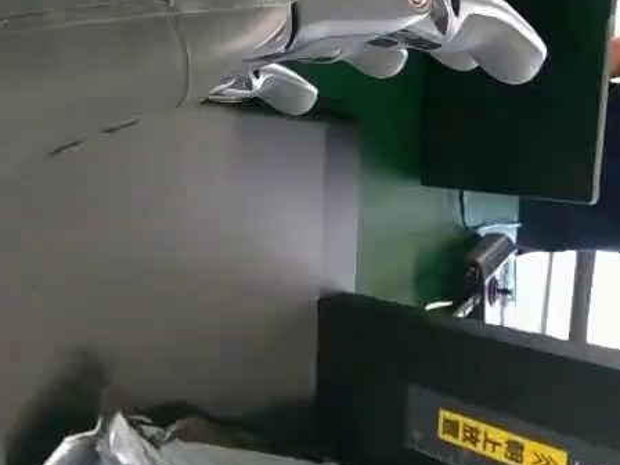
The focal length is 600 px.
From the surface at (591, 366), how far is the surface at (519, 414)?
5.3 cm.
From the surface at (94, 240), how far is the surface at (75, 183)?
3.1 cm.
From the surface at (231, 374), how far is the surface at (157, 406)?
5.2 cm.
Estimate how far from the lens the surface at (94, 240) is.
32.2 cm.
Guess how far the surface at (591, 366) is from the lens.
30.2 cm.
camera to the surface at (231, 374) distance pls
39.0 cm.
